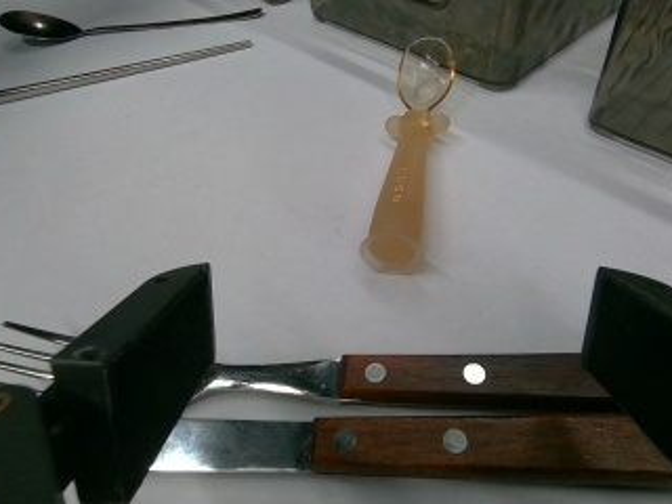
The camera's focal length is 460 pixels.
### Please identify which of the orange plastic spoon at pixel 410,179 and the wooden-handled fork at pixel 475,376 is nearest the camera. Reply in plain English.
The wooden-handled fork sits closer.

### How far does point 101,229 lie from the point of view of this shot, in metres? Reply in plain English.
Approximately 0.195 meters.

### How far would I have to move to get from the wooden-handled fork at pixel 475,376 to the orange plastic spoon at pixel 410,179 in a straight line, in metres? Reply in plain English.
Roughly 0.078 meters in a straight line.

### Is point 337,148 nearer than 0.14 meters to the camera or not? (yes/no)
No

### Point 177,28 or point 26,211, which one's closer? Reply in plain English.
Going with point 26,211.

